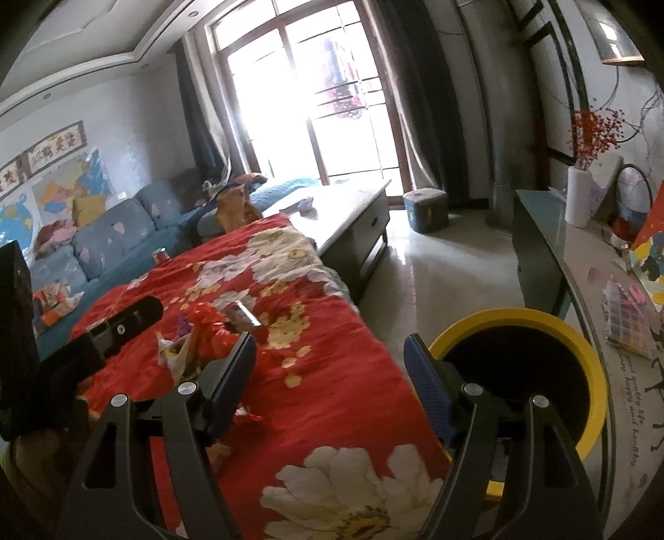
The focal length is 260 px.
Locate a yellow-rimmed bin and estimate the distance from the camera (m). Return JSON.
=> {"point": [540, 328], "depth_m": 0.27}
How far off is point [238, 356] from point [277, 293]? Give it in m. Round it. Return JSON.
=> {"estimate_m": 0.28}
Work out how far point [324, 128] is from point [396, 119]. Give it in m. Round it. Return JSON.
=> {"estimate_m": 0.73}
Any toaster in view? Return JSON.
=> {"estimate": false}
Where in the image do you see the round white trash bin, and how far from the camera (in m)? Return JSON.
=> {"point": null, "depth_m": null}
